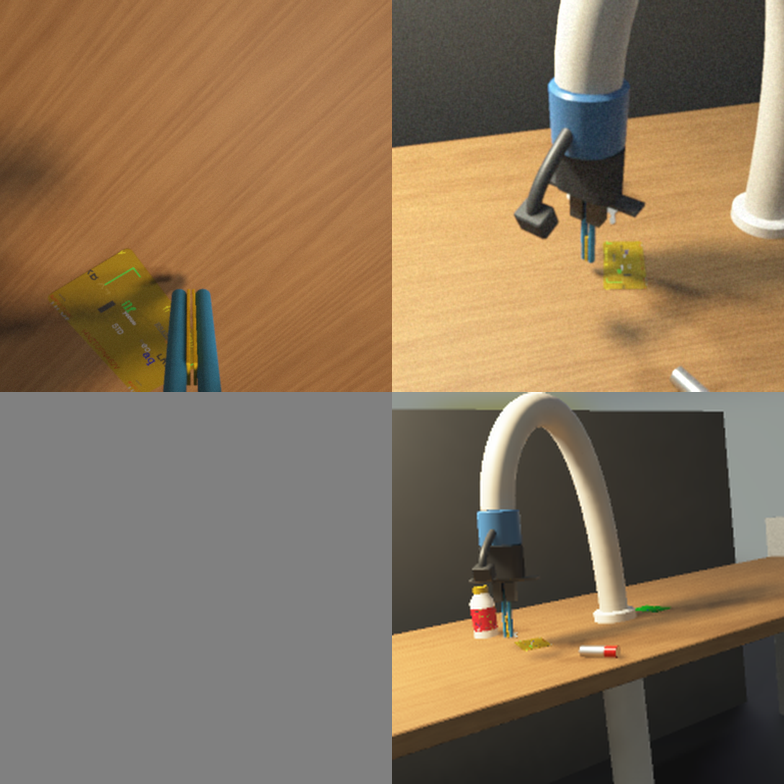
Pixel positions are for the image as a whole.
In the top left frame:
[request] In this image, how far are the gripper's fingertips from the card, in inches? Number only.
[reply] 2.1
